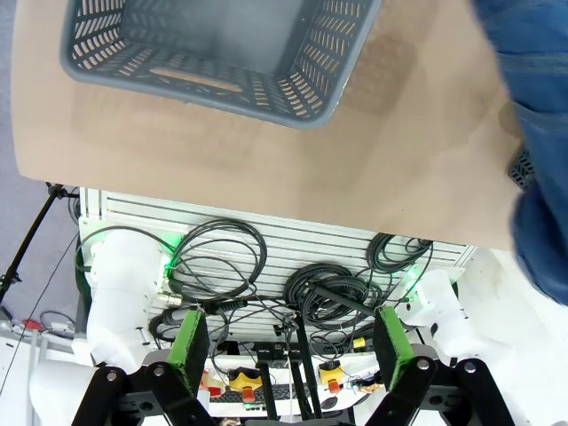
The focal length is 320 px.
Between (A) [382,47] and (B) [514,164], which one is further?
(B) [514,164]

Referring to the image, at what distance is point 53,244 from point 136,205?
4.237ft

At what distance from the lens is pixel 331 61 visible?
0.248m

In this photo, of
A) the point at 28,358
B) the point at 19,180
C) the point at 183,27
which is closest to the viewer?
the point at 183,27

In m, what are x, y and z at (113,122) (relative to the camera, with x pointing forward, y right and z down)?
(0.340, -0.206, -0.111)

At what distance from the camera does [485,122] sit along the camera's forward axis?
16.72 inches

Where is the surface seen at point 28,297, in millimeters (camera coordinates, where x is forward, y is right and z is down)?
(1633, -1723, 561)

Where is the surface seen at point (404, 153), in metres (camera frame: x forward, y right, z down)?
(0.439, 0.175, -0.089)

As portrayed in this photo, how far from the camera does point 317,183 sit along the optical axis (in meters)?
0.447

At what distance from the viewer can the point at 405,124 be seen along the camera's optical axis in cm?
40.9

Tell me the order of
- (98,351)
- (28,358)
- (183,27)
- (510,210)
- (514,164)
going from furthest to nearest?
(28,358), (510,210), (514,164), (98,351), (183,27)

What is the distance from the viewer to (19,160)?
33.2 cm

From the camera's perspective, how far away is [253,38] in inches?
12.14

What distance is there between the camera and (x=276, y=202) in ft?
1.498

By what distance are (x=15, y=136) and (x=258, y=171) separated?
346mm

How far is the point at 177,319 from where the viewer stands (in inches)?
30.65

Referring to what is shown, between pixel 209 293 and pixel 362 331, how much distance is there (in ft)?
1.790

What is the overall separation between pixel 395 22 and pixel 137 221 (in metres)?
0.563

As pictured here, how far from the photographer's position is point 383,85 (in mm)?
370

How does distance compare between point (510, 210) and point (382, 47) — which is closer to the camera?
point (382, 47)

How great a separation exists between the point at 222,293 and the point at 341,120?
529mm

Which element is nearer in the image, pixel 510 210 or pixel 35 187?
pixel 510 210

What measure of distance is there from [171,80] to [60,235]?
1.604 m
